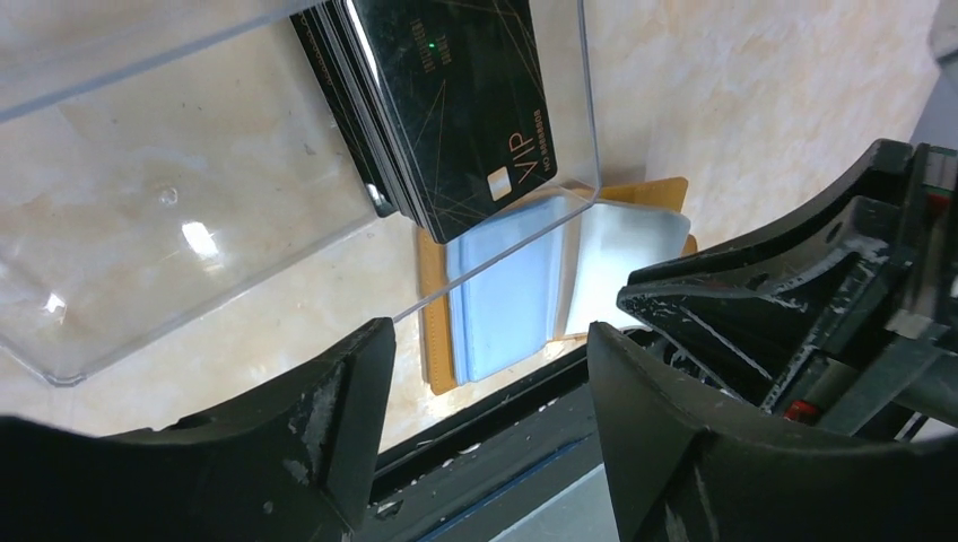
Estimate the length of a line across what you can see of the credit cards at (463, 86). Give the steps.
Real size ≈ 7.3 cm
Edge pixels: (346, 139), (537, 53)
Size in the image = √((537 − 346)² + (139 − 53)²) = 209 px
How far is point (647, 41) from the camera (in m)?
0.24
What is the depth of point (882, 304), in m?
0.14
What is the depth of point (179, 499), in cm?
5.3
